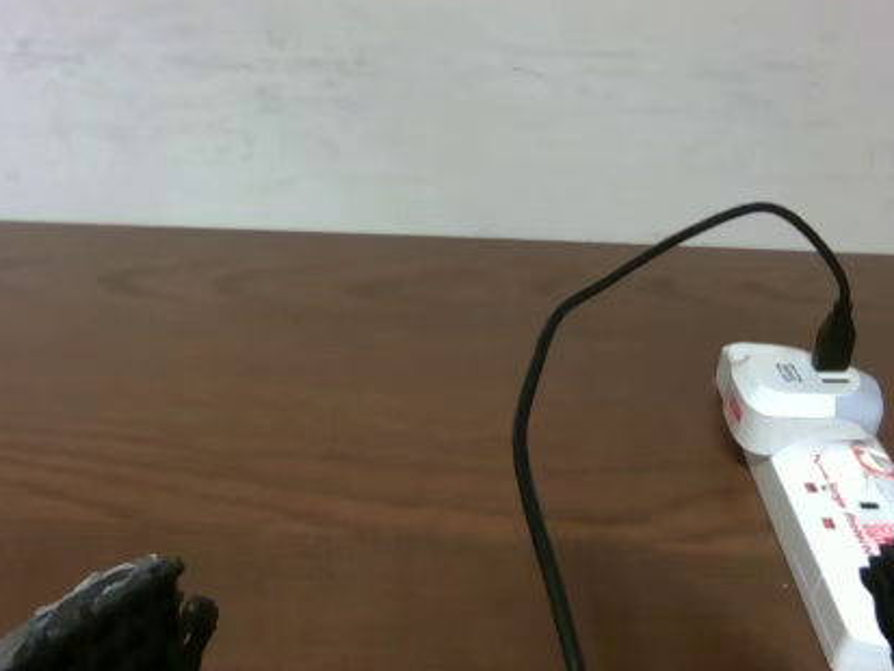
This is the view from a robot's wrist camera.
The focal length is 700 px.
Robot, how far are your fingertips from the white adapter located at (804,414)? Roughly is fine.

29 cm.

